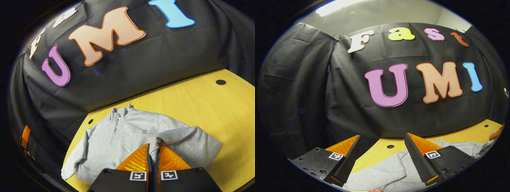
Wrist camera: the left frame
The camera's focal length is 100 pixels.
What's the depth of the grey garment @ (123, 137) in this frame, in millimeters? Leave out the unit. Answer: 361
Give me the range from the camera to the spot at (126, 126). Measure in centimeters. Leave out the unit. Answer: 40.7
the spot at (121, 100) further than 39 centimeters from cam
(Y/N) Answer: Y.
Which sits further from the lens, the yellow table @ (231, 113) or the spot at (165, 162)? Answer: yellow table @ (231, 113)
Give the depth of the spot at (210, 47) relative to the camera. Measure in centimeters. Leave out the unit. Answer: 33.5
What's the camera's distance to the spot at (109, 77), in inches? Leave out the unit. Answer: 23.1
